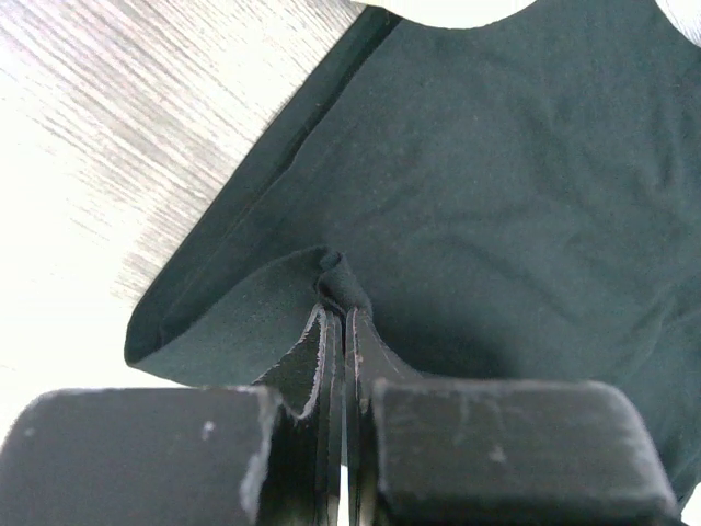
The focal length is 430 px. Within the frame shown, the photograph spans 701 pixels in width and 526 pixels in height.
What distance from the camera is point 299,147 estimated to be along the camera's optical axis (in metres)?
0.21

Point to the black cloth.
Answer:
[334, 287]

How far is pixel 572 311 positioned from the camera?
30.3 cm

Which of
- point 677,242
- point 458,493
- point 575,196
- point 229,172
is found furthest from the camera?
point 677,242

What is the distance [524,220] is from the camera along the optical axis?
27.1 cm

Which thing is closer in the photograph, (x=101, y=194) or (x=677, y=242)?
(x=101, y=194)

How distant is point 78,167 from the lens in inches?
6.77

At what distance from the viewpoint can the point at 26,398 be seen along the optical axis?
18.7 centimetres

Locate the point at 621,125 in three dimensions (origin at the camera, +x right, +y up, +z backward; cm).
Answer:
(18.3, 9.5, -28.8)

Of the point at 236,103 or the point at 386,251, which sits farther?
the point at 386,251

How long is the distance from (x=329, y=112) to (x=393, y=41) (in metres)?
0.05

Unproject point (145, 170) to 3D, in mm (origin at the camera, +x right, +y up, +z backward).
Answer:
(-88, 40, -182)

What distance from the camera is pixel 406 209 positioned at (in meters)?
0.24

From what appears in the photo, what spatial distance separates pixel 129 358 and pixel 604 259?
30.5 centimetres

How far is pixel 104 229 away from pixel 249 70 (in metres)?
0.09

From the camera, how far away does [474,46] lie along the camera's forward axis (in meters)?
0.23

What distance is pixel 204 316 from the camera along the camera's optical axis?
0.20 meters

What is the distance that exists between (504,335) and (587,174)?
0.12 m
